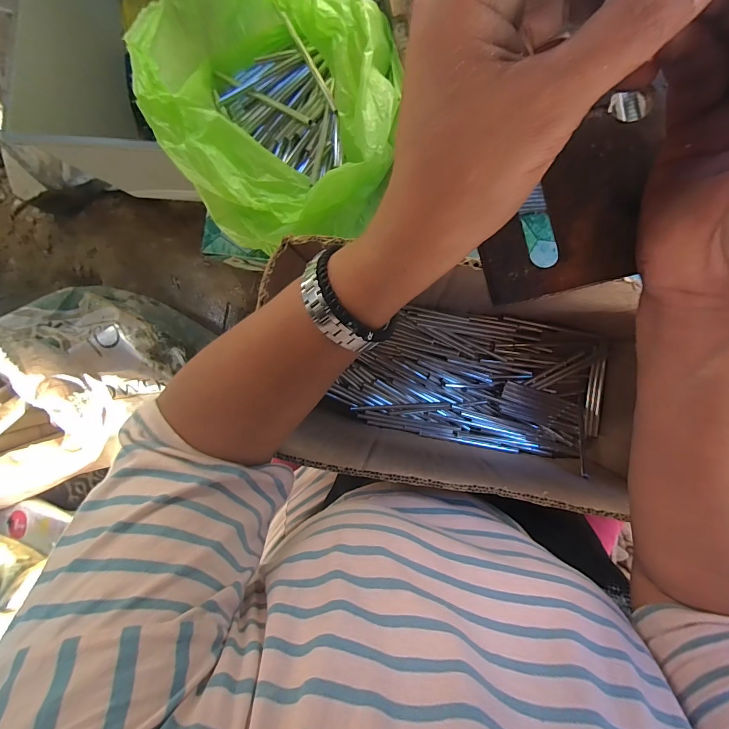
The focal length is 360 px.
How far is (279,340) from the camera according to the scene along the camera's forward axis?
0.636ft

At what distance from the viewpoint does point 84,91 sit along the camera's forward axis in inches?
19.78

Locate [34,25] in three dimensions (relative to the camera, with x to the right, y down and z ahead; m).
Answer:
(-0.399, -0.409, 0.440)

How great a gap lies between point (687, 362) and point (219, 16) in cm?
48.3

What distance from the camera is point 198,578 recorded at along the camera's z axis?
0.191 meters

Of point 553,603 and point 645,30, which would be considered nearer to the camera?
point 645,30

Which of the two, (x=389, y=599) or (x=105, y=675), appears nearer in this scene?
(x=105, y=675)

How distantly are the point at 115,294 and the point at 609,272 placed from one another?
3.329ft

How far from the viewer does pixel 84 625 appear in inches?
6.25

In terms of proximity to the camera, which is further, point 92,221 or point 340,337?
point 92,221

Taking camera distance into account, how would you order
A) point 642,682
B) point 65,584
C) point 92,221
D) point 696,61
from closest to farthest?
point 696,61, point 65,584, point 642,682, point 92,221

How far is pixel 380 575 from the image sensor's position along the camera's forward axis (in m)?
0.221

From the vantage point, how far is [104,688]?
14.4 centimetres

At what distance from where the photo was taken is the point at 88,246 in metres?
0.938

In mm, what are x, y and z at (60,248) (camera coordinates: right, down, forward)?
(-811, -310, 972)

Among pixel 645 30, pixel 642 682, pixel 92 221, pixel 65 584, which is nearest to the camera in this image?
pixel 645 30

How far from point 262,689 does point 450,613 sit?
0.108 meters

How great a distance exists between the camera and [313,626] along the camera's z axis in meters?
0.192

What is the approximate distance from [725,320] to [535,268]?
7.5 cm

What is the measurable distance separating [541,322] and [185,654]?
461mm

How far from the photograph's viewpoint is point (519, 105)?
11.4 centimetres

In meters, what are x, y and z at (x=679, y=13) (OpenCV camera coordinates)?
(0.092, -0.102, 0.106)

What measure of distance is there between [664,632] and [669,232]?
25.5cm
